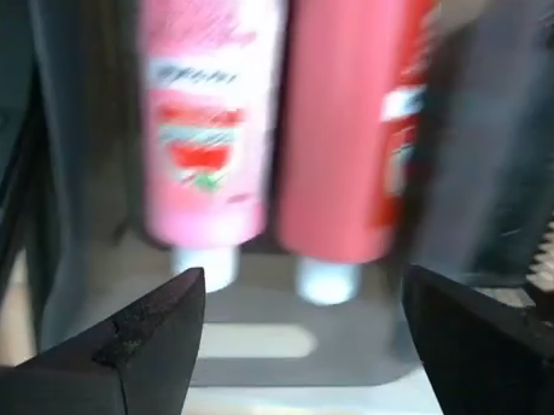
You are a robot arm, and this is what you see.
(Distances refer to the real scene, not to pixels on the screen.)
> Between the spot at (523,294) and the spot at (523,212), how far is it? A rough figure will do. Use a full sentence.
The estimated distance from the spot at (523,294) to the spot at (523,212) is 2 inches.
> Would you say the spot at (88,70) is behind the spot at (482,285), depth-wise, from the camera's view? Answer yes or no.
no
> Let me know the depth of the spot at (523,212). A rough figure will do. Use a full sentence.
The camera is separated from the spot at (523,212) by 8 inches.
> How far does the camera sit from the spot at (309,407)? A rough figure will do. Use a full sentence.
In this image, the depth of the spot at (309,407) is roughly 10 inches.
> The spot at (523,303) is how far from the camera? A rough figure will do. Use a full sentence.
By my estimate, the spot at (523,303) is 9 inches from the camera.
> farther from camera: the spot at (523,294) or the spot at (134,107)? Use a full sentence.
Of the spot at (523,294) and the spot at (134,107), the more distant from the viewpoint is the spot at (523,294).
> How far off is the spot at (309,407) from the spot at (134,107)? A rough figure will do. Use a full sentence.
The distance of the spot at (134,107) from the spot at (309,407) is about 9 inches.
